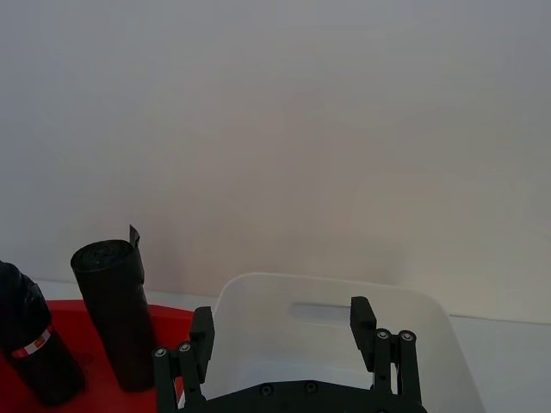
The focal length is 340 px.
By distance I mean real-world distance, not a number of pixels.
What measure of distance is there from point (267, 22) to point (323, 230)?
0.693ft

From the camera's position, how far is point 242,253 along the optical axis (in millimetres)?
405

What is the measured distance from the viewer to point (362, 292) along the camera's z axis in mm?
313

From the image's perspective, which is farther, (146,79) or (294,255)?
(294,255)

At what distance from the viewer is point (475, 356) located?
0.381 meters

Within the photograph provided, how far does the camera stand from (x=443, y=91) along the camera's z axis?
27.9cm

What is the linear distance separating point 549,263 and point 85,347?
0.509 metres

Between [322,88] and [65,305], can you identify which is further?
[65,305]

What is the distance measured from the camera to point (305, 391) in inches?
4.57

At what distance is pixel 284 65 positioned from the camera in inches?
11.10

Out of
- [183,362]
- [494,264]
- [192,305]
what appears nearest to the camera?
[183,362]

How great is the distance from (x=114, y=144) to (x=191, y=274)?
185 mm

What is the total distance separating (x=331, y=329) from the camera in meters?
0.343

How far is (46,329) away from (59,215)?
16.4 centimetres

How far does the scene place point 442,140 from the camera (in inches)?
11.91

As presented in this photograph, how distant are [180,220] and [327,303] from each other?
18.6 centimetres

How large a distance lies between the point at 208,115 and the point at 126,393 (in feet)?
0.928

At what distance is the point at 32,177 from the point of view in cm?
37.2

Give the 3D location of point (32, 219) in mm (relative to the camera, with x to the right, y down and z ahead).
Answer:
(-292, 16, 406)

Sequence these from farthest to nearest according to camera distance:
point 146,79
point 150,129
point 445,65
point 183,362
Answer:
point 150,129, point 146,79, point 445,65, point 183,362

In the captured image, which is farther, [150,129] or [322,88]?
[150,129]

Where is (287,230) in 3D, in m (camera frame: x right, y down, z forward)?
(0.016, 0.026, 0.379)

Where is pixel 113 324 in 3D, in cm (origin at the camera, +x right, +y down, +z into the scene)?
(-13.5, 10.0, 28.4)
